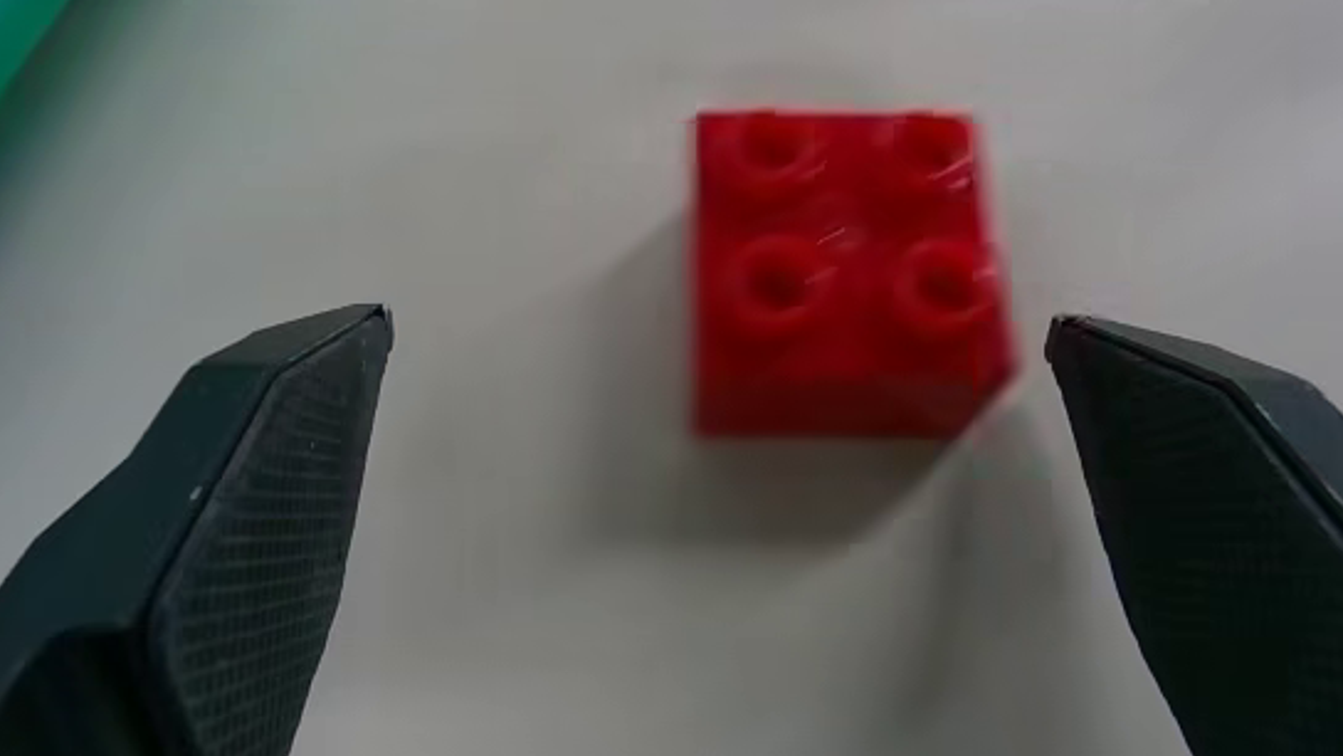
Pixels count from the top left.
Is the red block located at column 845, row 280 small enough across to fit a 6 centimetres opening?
yes

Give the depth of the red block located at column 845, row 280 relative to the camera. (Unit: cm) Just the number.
10.3

